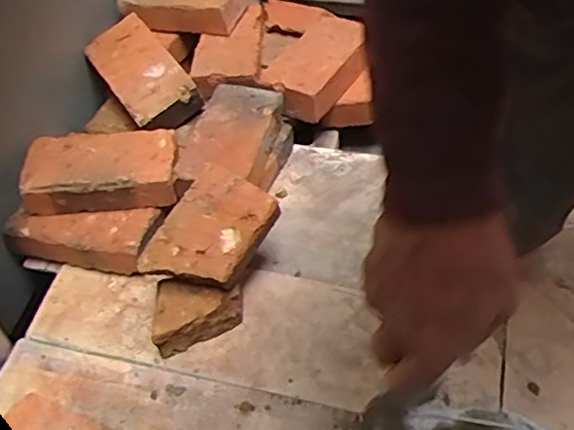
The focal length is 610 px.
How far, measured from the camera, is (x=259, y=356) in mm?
683

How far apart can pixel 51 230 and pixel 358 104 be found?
1.537 ft

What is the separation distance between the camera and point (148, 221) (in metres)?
0.753

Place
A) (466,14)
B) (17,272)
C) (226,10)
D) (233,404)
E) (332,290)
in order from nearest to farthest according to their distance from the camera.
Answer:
(466,14) < (233,404) < (332,290) < (17,272) < (226,10)

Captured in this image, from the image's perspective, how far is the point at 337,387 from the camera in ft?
2.154

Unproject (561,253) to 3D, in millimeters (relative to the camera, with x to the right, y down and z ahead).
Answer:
(343, 48, 761)

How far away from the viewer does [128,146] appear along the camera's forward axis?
0.769 metres

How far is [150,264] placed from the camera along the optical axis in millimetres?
661

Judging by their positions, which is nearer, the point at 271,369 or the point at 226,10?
the point at 271,369

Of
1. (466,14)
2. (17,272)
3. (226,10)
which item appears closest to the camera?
(466,14)

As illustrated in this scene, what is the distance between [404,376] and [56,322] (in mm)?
491

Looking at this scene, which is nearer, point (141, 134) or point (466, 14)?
point (466, 14)

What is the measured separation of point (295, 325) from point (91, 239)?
0.868ft

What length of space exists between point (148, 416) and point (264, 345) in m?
0.145

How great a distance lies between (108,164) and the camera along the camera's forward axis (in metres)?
0.753

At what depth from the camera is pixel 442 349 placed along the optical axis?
0.344 m

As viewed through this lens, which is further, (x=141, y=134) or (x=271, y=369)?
(x=141, y=134)

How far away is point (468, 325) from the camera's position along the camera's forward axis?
0.334 m

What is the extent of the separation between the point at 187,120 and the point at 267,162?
13.9cm

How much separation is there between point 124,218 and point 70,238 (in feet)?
0.221

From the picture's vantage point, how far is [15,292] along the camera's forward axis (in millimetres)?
819

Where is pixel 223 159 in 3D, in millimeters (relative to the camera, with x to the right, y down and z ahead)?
(-80, -70, 763)

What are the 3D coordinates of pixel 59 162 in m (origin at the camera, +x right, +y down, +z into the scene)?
(-0.279, -0.064, 0.750)
